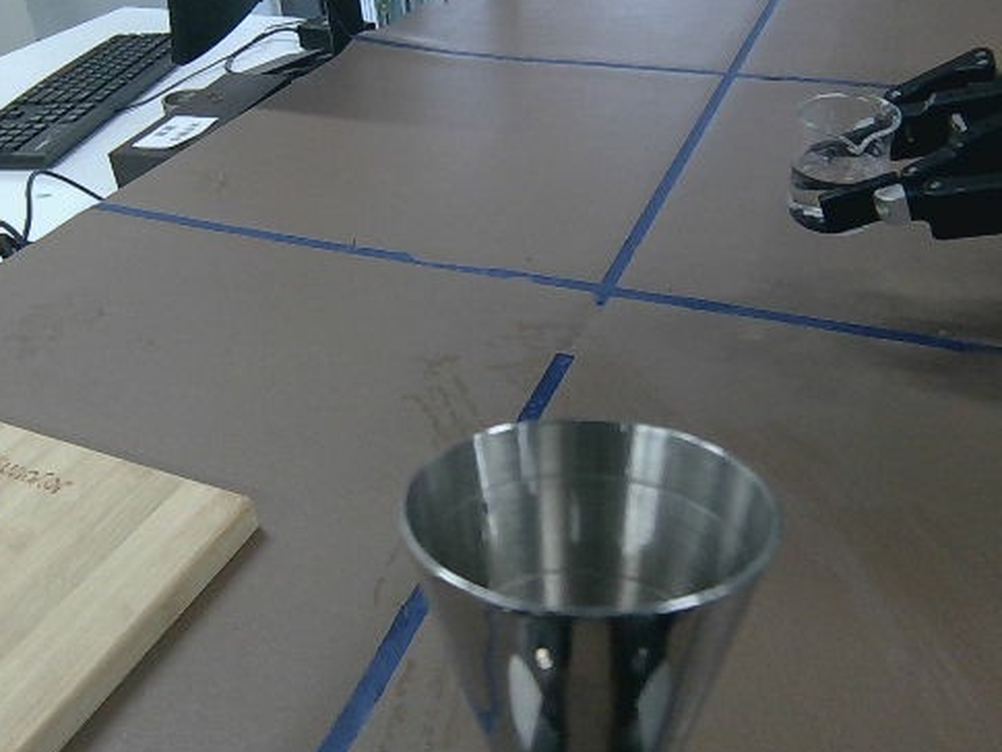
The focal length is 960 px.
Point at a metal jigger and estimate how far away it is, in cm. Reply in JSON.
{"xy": [558, 641], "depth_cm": 17.9}
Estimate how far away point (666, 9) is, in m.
1.075
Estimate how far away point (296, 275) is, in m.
0.613
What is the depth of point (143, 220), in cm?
69.0
